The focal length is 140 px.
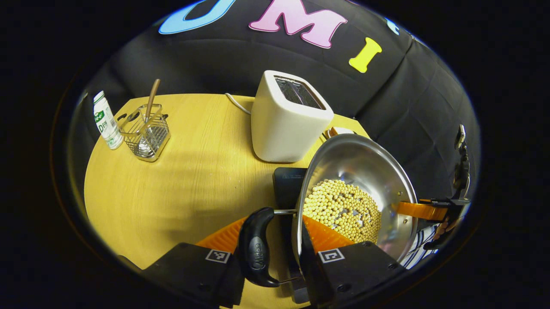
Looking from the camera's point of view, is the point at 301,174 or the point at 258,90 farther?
the point at 258,90

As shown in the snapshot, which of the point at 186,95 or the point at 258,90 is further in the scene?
the point at 186,95

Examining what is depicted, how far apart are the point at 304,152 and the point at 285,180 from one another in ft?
0.323

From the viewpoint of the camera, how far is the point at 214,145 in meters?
0.302

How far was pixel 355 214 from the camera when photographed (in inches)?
7.29

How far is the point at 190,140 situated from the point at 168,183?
13.2 centimetres

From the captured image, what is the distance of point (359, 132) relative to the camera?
57.1 cm

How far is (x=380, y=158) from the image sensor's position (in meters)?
0.203

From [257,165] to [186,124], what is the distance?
238mm

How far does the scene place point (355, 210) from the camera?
19.0 centimetres

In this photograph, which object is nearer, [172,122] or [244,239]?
[244,239]

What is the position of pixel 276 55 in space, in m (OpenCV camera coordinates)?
(0.005, -0.470, 0.410)

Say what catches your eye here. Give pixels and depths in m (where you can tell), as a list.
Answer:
- white toaster (288,120): 0.211 m
- steel pot (361,162): 0.216 m
- wooden table (172,193): 0.202 m
- bottle (106,122)
- wire basket (146,132)
- black induction cooktop (285,184): 0.233 m

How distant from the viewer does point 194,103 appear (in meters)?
0.376

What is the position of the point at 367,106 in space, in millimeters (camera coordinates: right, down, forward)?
(650, -408, 746)

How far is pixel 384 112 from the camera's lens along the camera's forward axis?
0.662 meters

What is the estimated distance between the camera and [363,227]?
0.557 ft

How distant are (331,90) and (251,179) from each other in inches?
26.37
